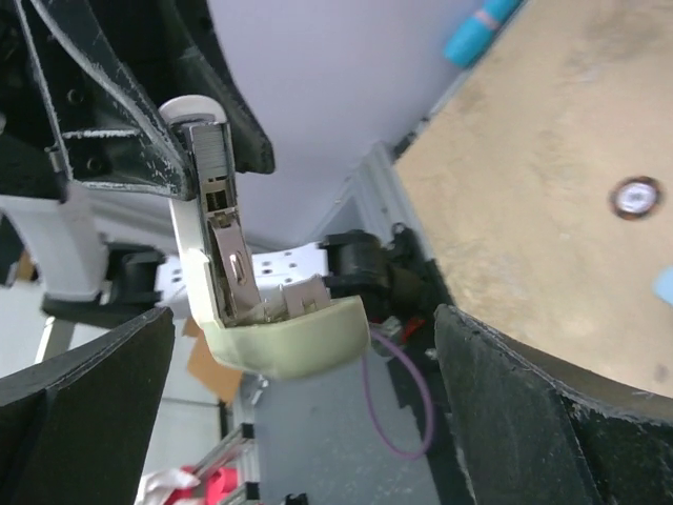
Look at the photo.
1. The point at <79, 205> closer than 80 cm to the lens? Yes or no?
yes
2. The point at <250, 360> or the point at <542, 71>: which one is farther away from the camera?
the point at <542, 71>
3. How much depth separates the point at <618, 317> from the point at <323, 132>?
roughly 33.4 cm
4. I'd like the distance from the camera to the point at <437, 149>.
roughly 65.0 cm
5. Can you tell how far the point at <439, 214> is from the camera?
roughly 61.6 cm
